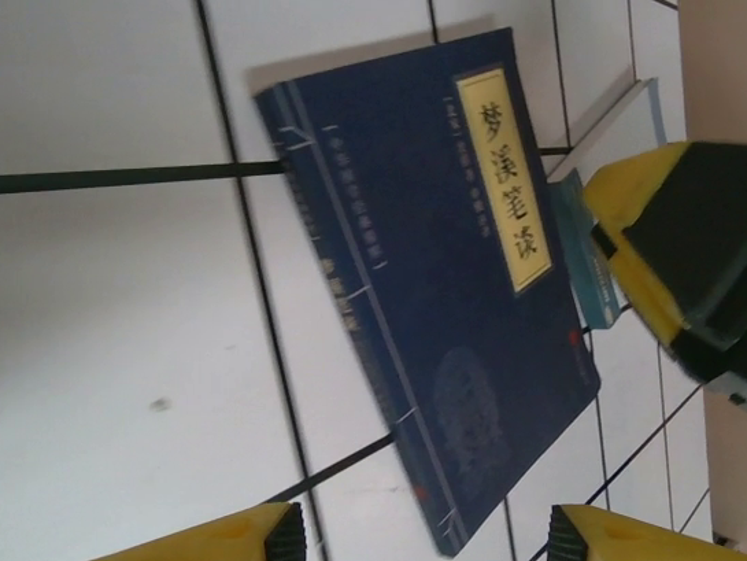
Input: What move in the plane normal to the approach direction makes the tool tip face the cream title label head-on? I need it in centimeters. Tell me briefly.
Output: Shift it 3.8 centimeters to the right and 2.7 centimeters up.
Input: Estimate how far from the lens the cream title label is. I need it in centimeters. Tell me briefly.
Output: Approximately 23.7 centimeters.
